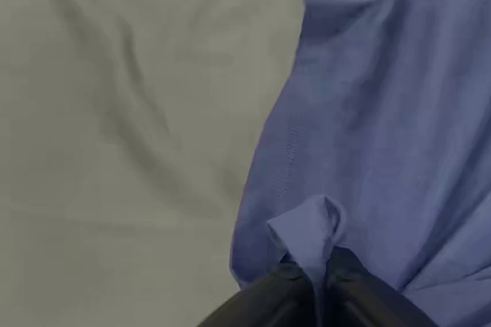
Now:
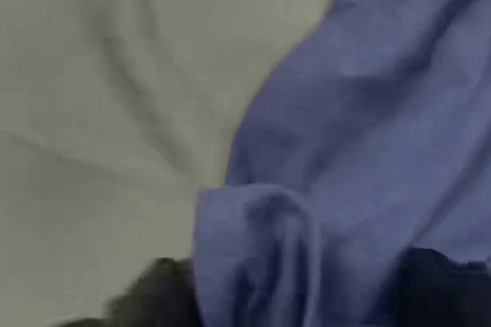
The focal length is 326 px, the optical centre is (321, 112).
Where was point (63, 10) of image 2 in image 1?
[75, 113]
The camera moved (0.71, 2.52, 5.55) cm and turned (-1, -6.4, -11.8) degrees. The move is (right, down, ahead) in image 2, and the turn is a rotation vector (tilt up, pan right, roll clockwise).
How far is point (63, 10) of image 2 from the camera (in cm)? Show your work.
In image 1: (75, 113)
Lens distortion: too large to triangulate
Depth ≈ 14.8 cm
